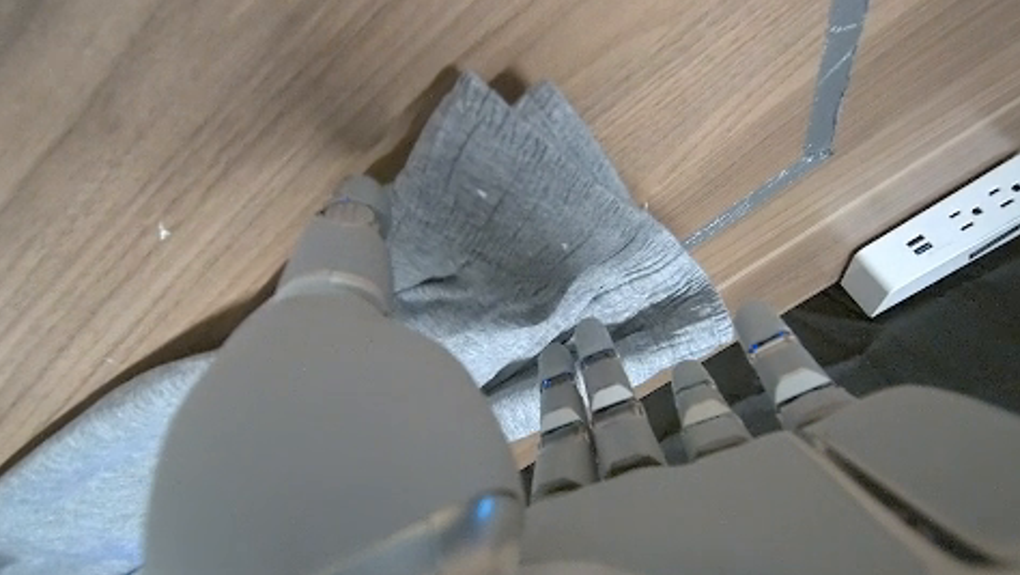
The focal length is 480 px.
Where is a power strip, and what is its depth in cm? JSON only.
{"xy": [960, 229], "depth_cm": 40.2}
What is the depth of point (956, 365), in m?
0.436
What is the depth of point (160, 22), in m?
0.111
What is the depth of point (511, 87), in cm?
16.1
